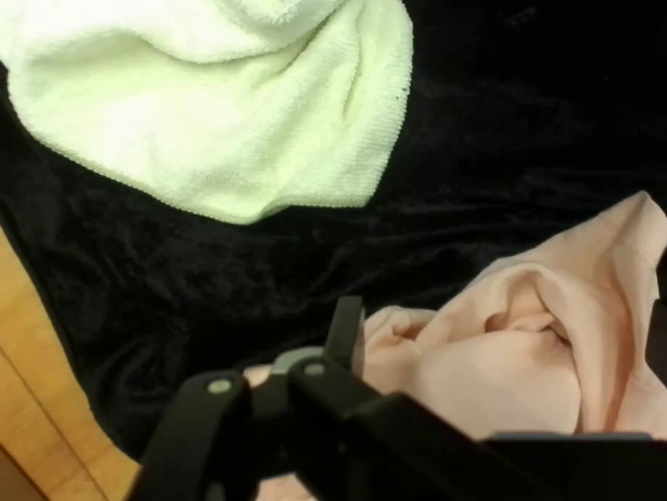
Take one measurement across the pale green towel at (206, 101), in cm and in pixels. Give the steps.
Real span: about 18.7 cm
Endpoints: (10, 101), (406, 101)
Apparent span = 406 - 10 = 396 px
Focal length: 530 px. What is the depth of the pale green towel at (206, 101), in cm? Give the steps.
Distance = focal length * real span / apparent span = 530 * 18.7 / 396 = 25.0 cm
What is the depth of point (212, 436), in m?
0.09
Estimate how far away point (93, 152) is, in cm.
26.5
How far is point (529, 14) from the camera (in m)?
0.26
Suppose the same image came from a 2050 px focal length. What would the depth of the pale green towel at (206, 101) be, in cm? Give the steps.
Distance = focal length * real span / apparent span = 2050 * 18.7 / 396 = 96.8 cm
